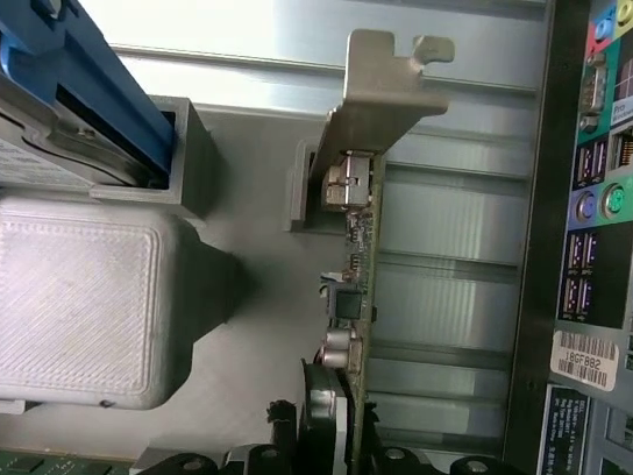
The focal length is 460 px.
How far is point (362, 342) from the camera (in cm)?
12.8
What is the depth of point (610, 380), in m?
0.15
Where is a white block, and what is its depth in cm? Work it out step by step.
Position in the image: (75, 297)
Opposite edges: (99, 404), (117, 205)
Apparent size = sqrt((117 - 99)^2 + (404 - 205)^2) = 200 px
Real size: about 2.7 cm
Distance = focal length * real size / apparent size = 460 * 2.7 / 200 = 6.2 cm
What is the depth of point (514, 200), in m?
0.20
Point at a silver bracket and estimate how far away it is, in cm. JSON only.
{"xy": [383, 105], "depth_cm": 8.2}
